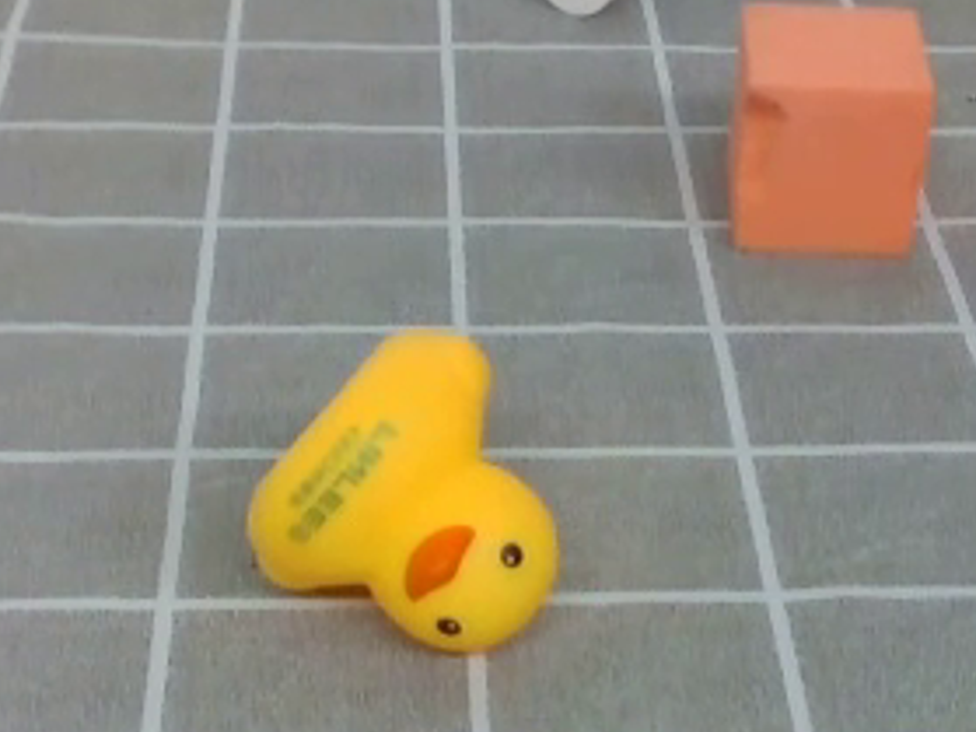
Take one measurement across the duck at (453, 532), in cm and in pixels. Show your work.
Physical span ≈ 4.5 cm
Edges: (316, 414), (539, 606)
Span in pixels = √((539 − 316)² + (606 − 414)²) = 294 px
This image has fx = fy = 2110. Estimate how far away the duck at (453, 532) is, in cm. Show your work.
Distance from the camera = focal length × physical span / span in pixels = 2110 × 4.5 / 294 = 32.3 cm
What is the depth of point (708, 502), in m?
0.368
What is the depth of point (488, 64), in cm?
49.3
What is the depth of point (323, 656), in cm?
33.3
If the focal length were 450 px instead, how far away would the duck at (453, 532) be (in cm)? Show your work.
Distance from the camera = focal length × physical span / span in pixels = 450 × 4.5 / 294 = 6.9 cm
